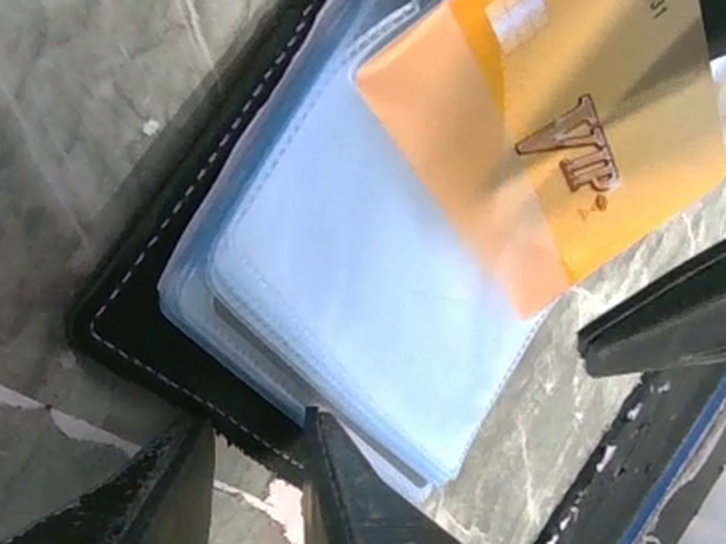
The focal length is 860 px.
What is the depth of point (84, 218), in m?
0.121
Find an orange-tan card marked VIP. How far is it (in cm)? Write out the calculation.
Position in the image: (539, 92)
Edges: (432, 193), (697, 4)
Apparent size = √((697 - 432)² + (193 - 4)²) = 325 px
True size ≈ 5.3 cm
Depth = focal length · true size / apparent size = 860 · 5.3 / 325 = 14.0 cm
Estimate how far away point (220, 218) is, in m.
0.124
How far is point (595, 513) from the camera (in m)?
0.297
